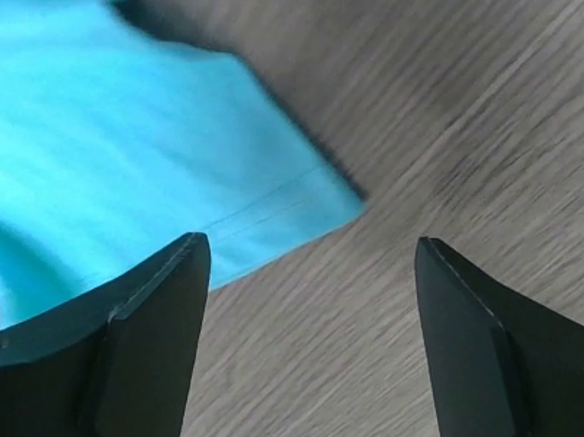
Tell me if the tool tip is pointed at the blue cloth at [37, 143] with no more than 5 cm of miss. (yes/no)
no
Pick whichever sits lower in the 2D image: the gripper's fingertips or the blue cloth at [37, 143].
The gripper's fingertips are lower in the 2D image.
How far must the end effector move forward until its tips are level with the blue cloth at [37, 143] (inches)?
Around 2.0 in to go.
